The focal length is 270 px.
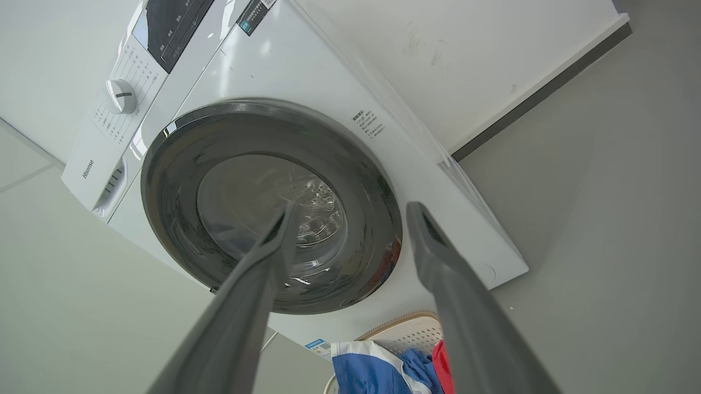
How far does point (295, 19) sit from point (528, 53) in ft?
2.844

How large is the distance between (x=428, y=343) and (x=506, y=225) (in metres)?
0.375

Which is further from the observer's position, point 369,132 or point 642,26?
point 642,26

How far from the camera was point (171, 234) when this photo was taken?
540 mm

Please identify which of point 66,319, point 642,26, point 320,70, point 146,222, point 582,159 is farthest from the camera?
point 66,319

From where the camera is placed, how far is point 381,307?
0.653m

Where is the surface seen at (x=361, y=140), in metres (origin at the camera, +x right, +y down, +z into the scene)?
(0.021, -0.086, 0.437)

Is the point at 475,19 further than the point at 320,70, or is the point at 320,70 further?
the point at 475,19

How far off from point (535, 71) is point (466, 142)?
0.310m

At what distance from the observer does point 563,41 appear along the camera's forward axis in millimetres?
843

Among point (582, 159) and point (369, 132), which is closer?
point (369, 132)

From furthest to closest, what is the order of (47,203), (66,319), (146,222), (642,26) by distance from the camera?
1. (47,203)
2. (66,319)
3. (642,26)
4. (146,222)

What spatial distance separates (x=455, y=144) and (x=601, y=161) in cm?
47.1

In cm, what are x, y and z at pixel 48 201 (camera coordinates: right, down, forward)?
(-129.4, 3.8, 110.9)

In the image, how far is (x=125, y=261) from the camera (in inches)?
47.21

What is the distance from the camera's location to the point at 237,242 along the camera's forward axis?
61.4cm

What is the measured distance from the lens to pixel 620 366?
0.390 meters

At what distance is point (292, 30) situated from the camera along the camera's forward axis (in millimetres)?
365

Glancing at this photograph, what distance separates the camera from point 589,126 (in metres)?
0.727

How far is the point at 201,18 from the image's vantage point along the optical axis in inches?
14.53

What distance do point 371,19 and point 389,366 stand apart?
97.3cm

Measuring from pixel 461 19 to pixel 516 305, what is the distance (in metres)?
0.836

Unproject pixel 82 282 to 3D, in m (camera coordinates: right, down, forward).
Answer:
(-1.074, 0.362, 1.049)
